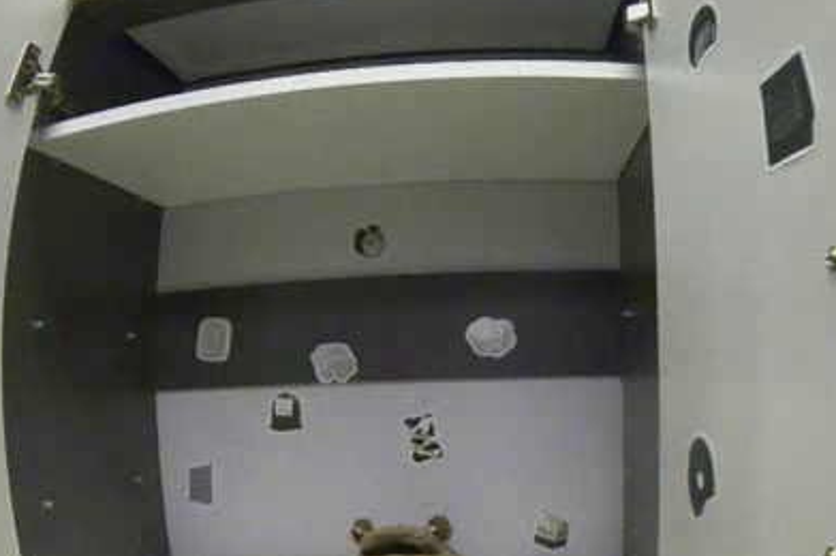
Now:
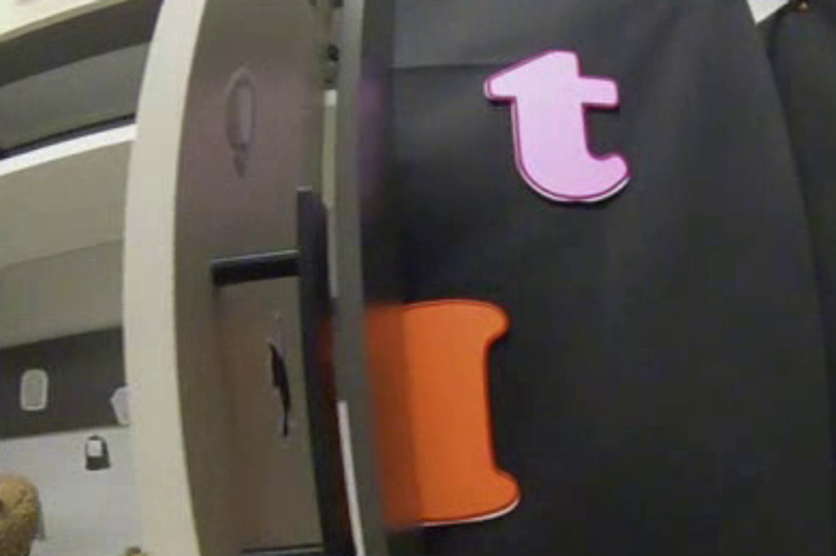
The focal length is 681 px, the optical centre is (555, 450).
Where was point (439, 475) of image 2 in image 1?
hidden
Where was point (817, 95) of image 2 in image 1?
out of view
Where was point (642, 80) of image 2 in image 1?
hidden
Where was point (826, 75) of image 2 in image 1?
out of view
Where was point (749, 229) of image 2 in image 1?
out of view
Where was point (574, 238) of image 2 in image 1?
hidden
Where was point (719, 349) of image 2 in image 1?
out of view
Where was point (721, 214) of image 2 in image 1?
out of view
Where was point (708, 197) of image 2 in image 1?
out of view
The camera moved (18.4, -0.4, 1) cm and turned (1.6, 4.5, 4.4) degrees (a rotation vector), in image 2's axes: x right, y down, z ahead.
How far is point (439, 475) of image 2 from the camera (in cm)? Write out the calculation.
In image 1: hidden, so can't triangulate
Depth by eye ≈ 82.4 cm
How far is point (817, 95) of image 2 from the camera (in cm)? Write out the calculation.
In image 1: out of view, so can't triangulate
Depth by eye ≈ 91.9 cm
